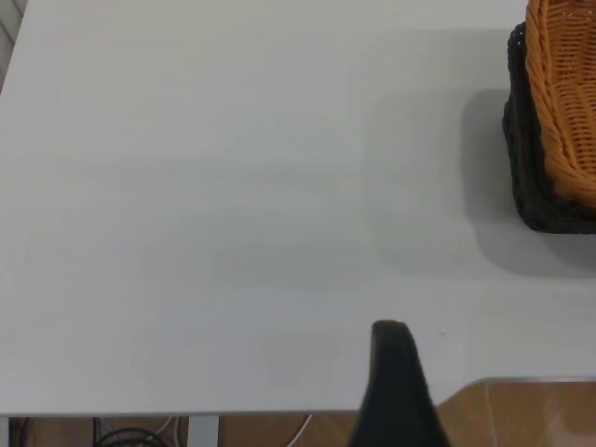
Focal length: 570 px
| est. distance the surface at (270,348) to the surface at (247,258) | 0.085 m |
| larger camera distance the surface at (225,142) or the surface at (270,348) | The surface at (225,142) |
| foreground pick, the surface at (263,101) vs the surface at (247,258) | The surface at (247,258) |
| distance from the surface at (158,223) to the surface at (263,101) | 0.168 m |
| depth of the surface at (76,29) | 0.620 m |
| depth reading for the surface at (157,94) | 0.586 m |
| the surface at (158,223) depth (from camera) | 0.521 m |
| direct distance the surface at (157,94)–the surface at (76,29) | 0.128 m |
